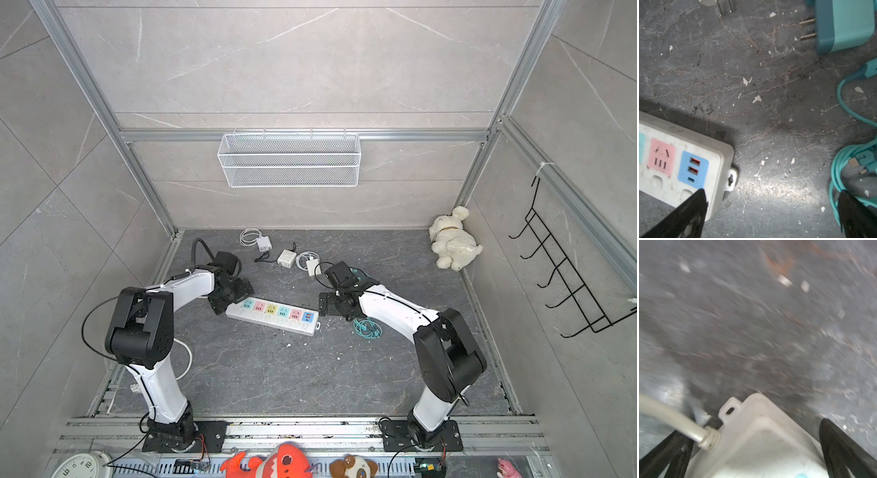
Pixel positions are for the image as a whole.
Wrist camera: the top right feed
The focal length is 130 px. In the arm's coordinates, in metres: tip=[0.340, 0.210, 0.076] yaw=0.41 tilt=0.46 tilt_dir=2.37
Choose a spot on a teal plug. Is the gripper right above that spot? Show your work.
Teal plug: at (846, 27)
Where the gripper would land: (781, 161)
Error right in the picture ≈ 0.059 m
Error up in the picture ≈ 0.124 m
Picture right, in the arm's axes = (cos(yaw), sin(yaw)) = (cos(0.41), sin(0.41)) = (0.917, 0.399)
Picture up, in the arm's axes = (-sin(yaw), cos(yaw)) = (-0.399, 0.917)
Move = error right × picture right + error up × picture up = 0.059 × (0.917, 0.399) + 0.124 × (-0.399, 0.917) = (0.005, 0.137) m
New position = tip + move = (0.340, 0.210) + (0.005, 0.137) = (0.345, 0.347) m
Length of the move = √(0.005² + 0.137²) = 0.137 m
Lined up (within 0.02 m)? 0.137 ≥ 0.02, so no
